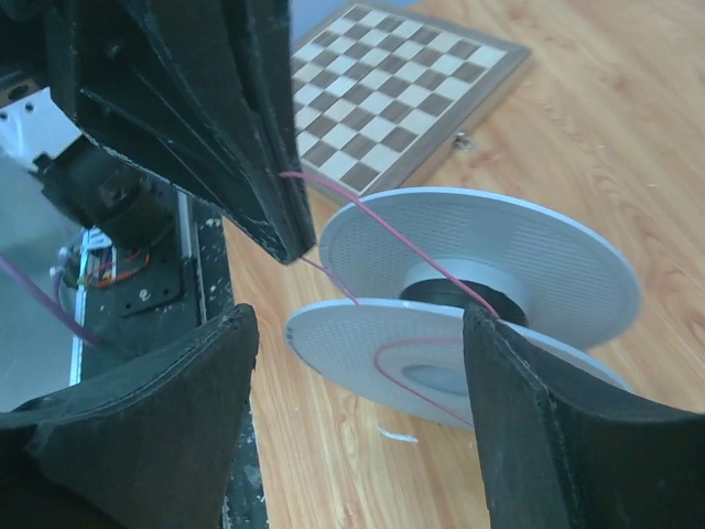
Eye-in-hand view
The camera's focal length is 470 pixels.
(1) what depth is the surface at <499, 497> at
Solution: 10.0 cm from the camera.
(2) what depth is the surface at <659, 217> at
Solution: 40.5 cm from the camera.
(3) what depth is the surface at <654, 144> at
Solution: 44.6 cm from the camera.
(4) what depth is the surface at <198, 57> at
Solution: 10.6 cm from the camera.
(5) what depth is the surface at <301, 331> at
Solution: 25.6 cm from the camera.
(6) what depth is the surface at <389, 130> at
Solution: 50.5 cm from the camera.
